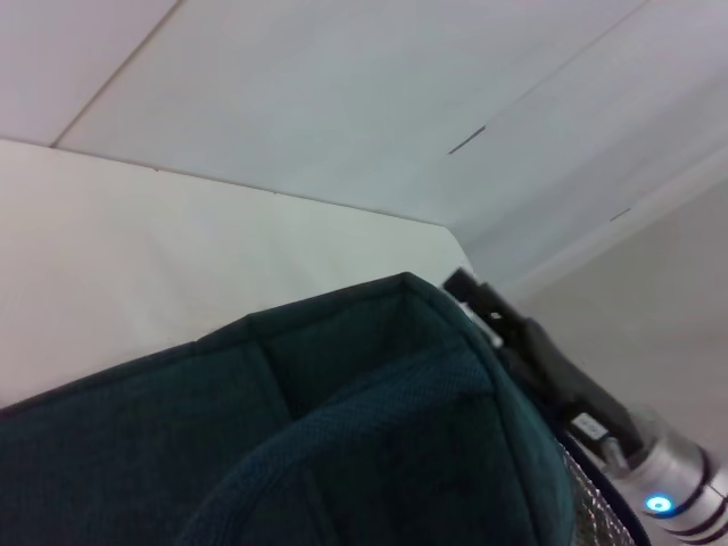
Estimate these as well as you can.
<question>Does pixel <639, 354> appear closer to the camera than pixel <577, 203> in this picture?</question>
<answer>No</answer>
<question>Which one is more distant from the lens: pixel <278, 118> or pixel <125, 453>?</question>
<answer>Pixel <278, 118> is further away.</answer>
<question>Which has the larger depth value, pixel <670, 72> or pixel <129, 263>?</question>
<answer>I'd go with pixel <670, 72>.</answer>
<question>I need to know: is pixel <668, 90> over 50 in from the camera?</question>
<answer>No</answer>
